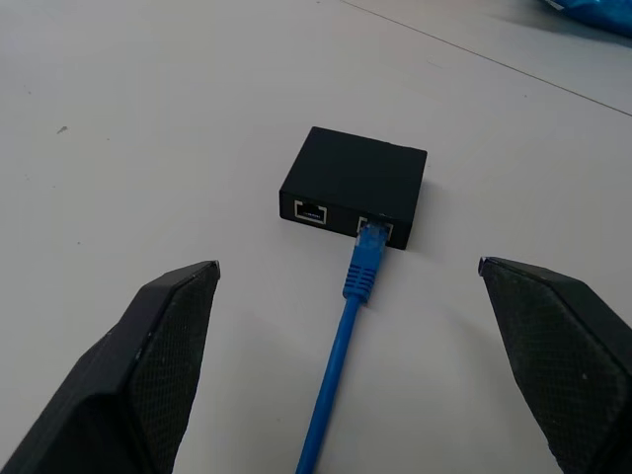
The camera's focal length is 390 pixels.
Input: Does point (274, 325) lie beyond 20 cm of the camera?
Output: No.
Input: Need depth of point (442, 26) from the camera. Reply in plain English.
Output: It's about 28.9 cm away.
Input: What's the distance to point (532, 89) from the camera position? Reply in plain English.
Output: 24.2 cm.
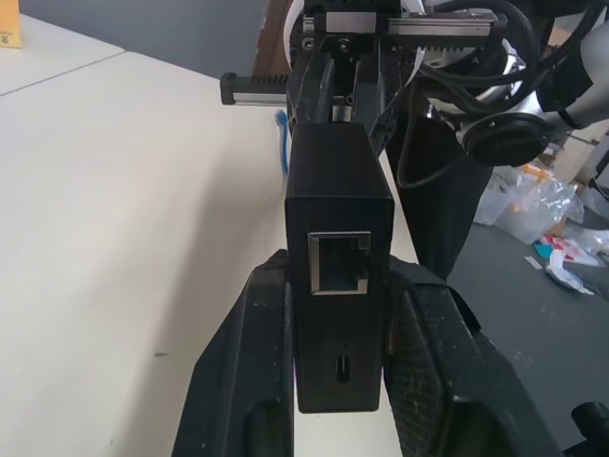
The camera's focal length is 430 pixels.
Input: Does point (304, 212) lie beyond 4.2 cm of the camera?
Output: Yes.
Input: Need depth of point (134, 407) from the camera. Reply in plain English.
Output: It's about 17.3 cm away.
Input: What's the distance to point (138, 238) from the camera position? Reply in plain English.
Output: 26.3 cm.
